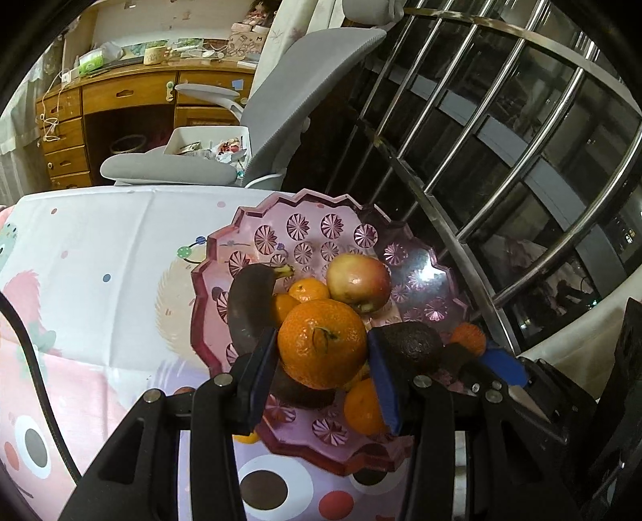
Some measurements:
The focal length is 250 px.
Calculate the distance from the grey office chair seen at (305, 96) to the surface at (225, 293). (Unit: inches) Digits only.
Answer: 13.3
Give the 3D distance separating the dark avocado seen at (411, 345) and the surface at (240, 282). (Unit: inches) Digits only.
Answer: 5.9
